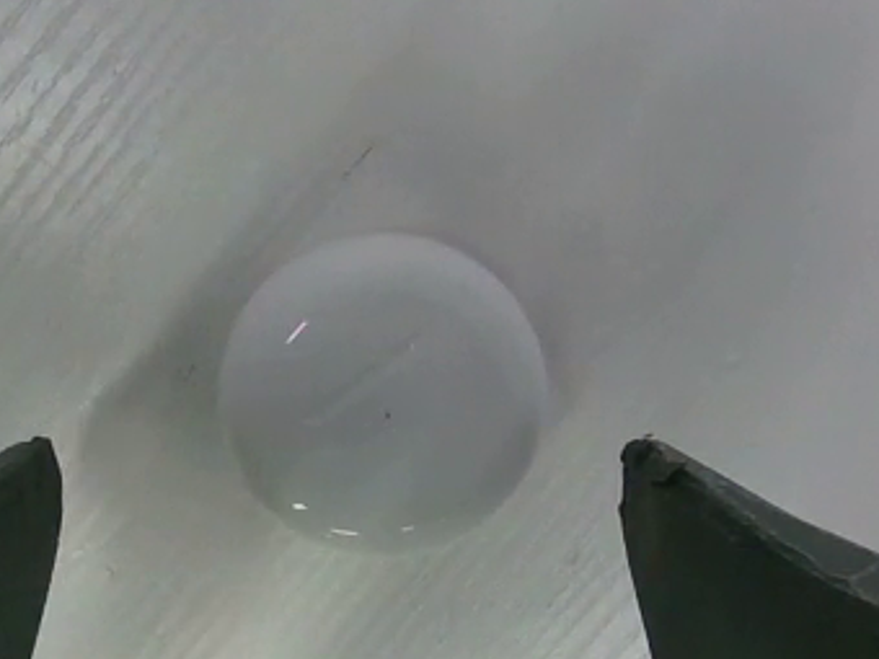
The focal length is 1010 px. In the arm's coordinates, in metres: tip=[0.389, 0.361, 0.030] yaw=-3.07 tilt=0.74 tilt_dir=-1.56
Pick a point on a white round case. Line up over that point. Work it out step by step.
White round case: pixel (386, 391)
Going straight down, the gripper lands at: (333, 436)
Offset right in the image ≈ 0.009 m
Offset up in the image ≈ 0.007 m
Image right, in the arm's axes = (cos(yaw), sin(yaw)) = (cos(-3.07), sin(-3.07)) = (-0.997, -0.072)
Image up, in the arm's axes = (-sin(yaw), cos(yaw)) = (0.072, -0.997)
Move = offset right * image right + offset up * image up = 0.009 * (-0.997, -0.072) + 0.007 * (0.072, -0.997) = (-0.008, -0.008) m
Goal = tip + move = (0.389, 0.361) + (-0.008, -0.008) = (0.381, 0.353) m
Length of the move = sqrt((-0.008)^2 + (-0.008)^2) = 0.011 m
Lined up to begin with (within 0.02 m)? 0.011 < 0.02, so yes
